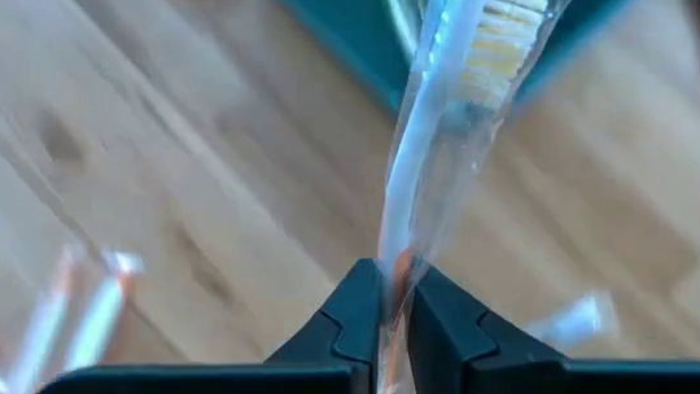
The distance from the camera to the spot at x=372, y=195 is 25 centimetres.
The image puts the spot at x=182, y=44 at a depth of 26 centimetres.
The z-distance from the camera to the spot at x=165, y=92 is 26 centimetres.
